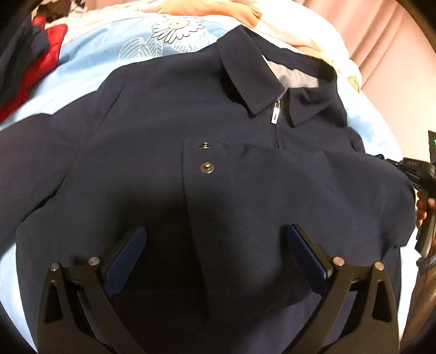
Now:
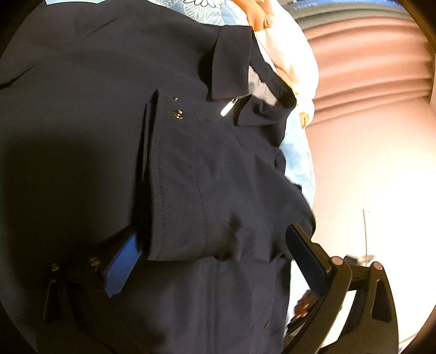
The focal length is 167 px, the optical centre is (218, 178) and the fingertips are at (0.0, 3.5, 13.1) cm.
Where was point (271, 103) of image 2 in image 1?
[313, 85]
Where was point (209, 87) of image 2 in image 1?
[244, 105]
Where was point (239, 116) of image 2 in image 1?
[292, 116]
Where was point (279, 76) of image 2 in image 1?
[304, 54]
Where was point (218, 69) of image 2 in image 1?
[241, 82]
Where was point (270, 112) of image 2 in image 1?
[318, 95]
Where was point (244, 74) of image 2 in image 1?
[268, 72]
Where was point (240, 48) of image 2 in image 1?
[245, 51]
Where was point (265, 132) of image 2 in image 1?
[326, 117]
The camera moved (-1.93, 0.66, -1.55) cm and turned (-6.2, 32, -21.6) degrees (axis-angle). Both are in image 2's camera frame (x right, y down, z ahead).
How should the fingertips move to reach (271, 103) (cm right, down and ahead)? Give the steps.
In image 1: (313, 85)
Lens distortion: too large to triangulate
Depth by eye ≈ 24.5 cm
Right of the camera ≈ 8.7 cm
Down from the camera ≈ -12.4 cm
From the fingertips = (right, down, depth) − fingertips = (8.7, -12.4, 24.5) − (0.0, 3.5, 13.1) = (8.7, -15.9, 11.4) cm
Between the fingers? no
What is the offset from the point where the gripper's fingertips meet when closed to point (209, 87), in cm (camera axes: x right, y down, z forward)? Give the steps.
In image 1: (244, 105)
Lens distortion: too large to triangulate
Depth by eye ≈ 16.3 cm
Right of the camera ≈ -1.0 cm
Down from the camera ≈ -10.0 cm
From the fingertips = (right, down, depth) − fingertips = (-1.0, -10.0, 16.3) − (0.0, 3.5, 13.1) = (-1.0, -13.5, 3.2) cm
Between the fingers? no
